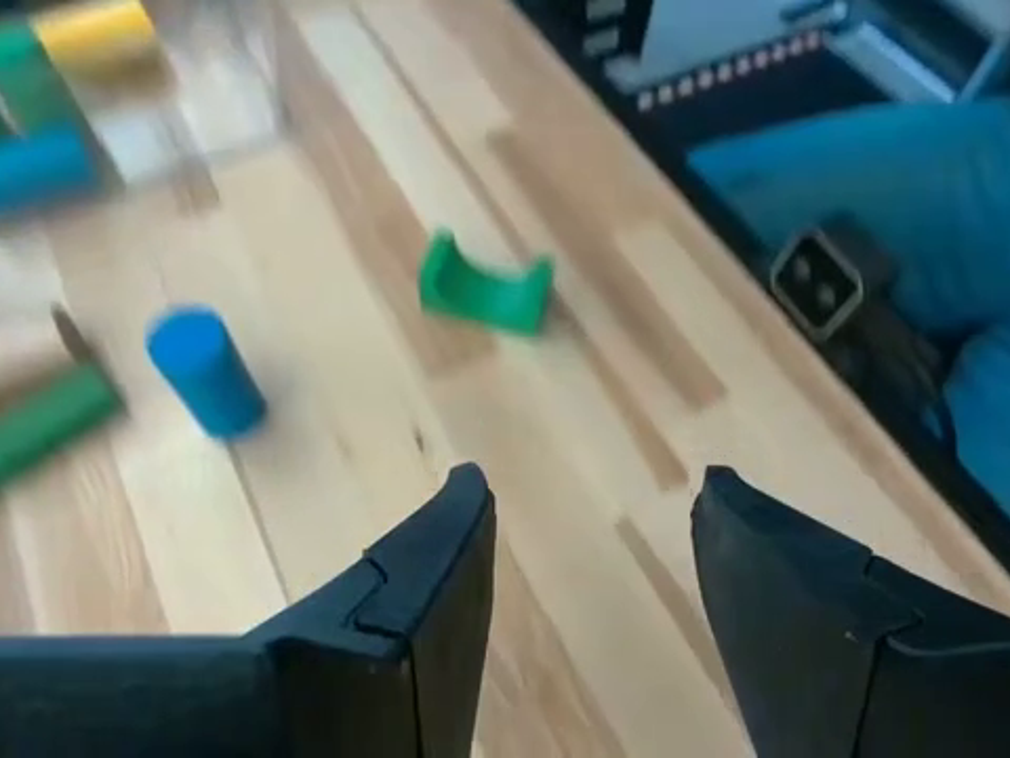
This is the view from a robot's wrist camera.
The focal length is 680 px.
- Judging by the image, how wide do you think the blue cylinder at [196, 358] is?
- roughly 2.8cm
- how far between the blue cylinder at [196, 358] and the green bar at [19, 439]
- roughly 10.0cm
